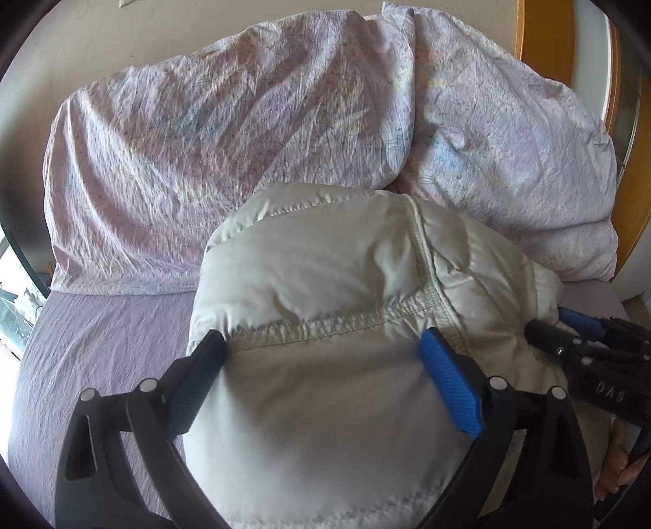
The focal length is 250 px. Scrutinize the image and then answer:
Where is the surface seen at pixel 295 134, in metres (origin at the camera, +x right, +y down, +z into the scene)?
(-0.028, -0.127, 0.216)

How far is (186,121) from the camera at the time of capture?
189mm

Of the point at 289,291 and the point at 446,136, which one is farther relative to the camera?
the point at 446,136

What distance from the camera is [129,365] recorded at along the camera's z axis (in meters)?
0.19

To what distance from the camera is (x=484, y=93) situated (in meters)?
0.19

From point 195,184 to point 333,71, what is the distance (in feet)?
0.58

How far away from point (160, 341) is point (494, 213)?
15.82 inches

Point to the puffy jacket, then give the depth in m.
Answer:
(326, 309), 0.119 m

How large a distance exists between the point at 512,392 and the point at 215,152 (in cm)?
26.7

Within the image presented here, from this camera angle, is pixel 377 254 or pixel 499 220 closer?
pixel 377 254

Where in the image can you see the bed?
[102, 346]

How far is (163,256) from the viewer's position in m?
0.24

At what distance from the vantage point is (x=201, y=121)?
19.3 cm

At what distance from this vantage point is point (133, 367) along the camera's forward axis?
186 millimetres

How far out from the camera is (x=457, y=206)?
9.80 inches

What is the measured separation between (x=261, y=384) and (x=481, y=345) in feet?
0.37

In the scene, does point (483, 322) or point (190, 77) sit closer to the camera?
point (483, 322)

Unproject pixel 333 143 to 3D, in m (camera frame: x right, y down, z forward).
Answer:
(0.008, -0.120, 0.224)

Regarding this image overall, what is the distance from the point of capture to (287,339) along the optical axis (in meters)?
0.12
